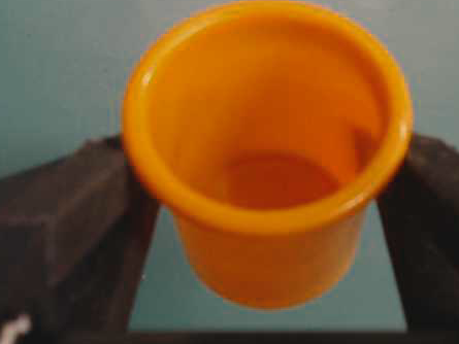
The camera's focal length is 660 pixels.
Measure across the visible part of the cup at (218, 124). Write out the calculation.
Physical span ~ 5.1 cm
Edge pixels: (130, 81), (370, 200)
Apparent span = sqrt((370 - 130)**2 + (200 - 81)**2) = 268 px
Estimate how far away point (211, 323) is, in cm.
24.0
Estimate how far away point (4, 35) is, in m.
0.292
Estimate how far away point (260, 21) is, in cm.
14.1
